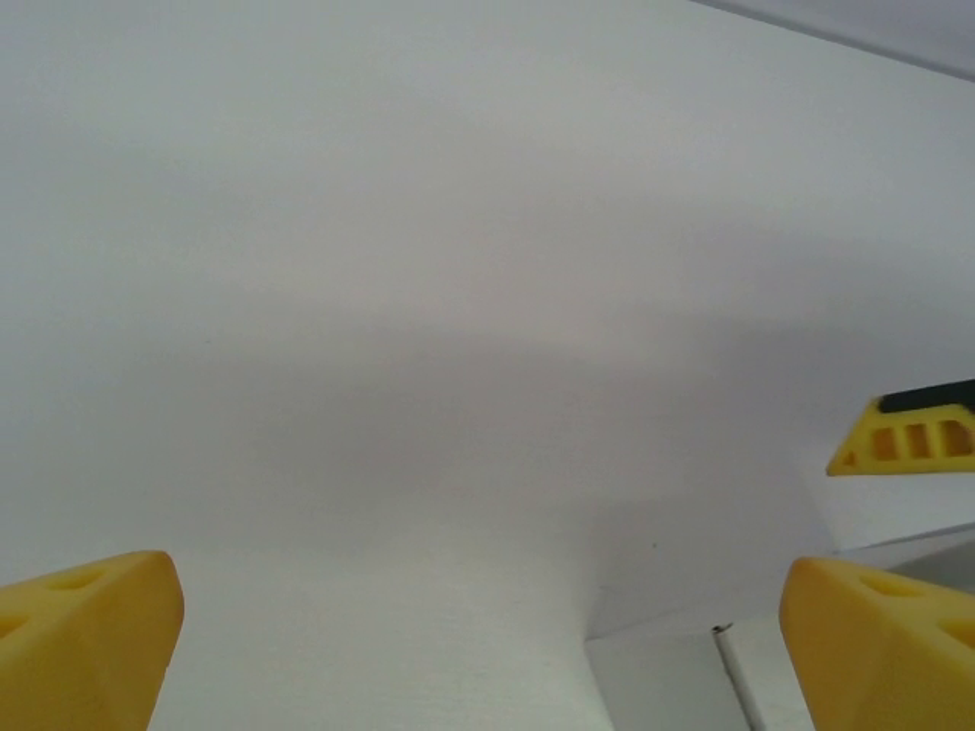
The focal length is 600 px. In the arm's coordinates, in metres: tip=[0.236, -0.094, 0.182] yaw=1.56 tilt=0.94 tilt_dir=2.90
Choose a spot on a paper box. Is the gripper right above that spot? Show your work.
Paper box: at (663, 686)
Going straight down, the gripper lands at: (369, 625)
Offset right in the picture: about 0.130 m
Offset up in the picture: about -0.024 m
Picture right, in the arm's axes = (cos(yaw), sin(yaw)) = (cos(1.56), sin(1.56)) = (0.011, 1.000)
Picture up, in the arm's axes = (-sin(yaw), cos(yaw)) = (-1.000, 0.011)
Move = offset right * picture right + offset up * picture up = 0.130 * (0.011, 1.000) + (-0.024) * (-1.000, 0.011) = (0.025, 0.130) m
Goal = tip + move = (0.236, -0.094) + (0.025, 0.130) = (0.261, 0.036) m
Distance to move = sqrt(0.025^2 + 0.130^2) = 0.132 m
Lined up (within 0.02 m)? 0.132 >= 0.02, so no
